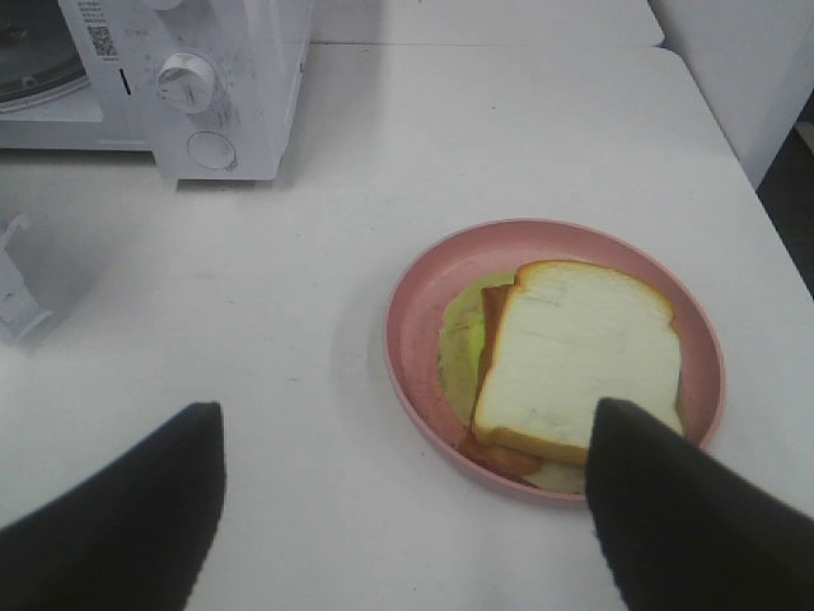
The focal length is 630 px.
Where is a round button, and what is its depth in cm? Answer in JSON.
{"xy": [210, 149], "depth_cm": 49.0}
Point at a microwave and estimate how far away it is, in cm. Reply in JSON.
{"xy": [187, 82], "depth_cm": 42.8}
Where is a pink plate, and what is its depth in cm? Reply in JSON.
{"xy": [504, 245], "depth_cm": 46.6}
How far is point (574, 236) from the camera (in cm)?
46.1
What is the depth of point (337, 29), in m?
0.702
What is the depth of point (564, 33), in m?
0.703
